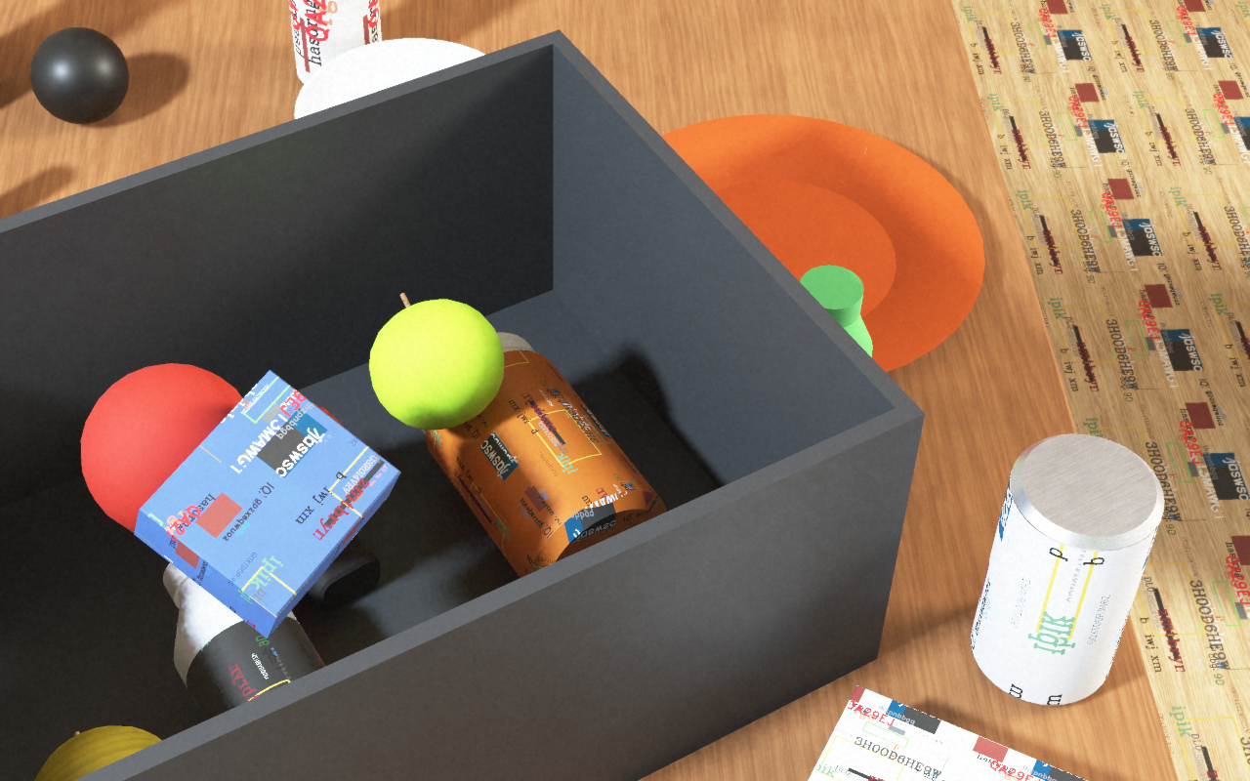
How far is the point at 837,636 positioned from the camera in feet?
2.99

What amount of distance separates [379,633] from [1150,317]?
1611mm

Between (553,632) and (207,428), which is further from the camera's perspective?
(207,428)

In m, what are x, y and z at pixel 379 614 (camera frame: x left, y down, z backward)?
(0.117, 0.106, -0.956)

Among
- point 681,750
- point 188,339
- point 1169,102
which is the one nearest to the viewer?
point 681,750

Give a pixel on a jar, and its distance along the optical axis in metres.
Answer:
[541,467], 0.927 metres

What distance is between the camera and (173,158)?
3.890ft

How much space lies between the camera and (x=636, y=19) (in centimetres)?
129.2

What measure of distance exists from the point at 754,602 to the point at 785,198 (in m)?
0.38

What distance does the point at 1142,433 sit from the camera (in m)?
2.24

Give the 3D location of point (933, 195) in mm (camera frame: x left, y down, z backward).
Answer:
(-177, -112, -1160)

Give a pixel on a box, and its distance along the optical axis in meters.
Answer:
(266,503), 0.809 meters

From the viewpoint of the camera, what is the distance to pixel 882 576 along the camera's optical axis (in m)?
0.90

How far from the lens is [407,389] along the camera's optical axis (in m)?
0.91

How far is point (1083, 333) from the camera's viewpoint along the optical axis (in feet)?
7.71

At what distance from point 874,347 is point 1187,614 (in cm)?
111.7

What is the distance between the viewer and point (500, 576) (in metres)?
0.97

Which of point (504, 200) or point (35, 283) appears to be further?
point (504, 200)

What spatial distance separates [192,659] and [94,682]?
0.237ft
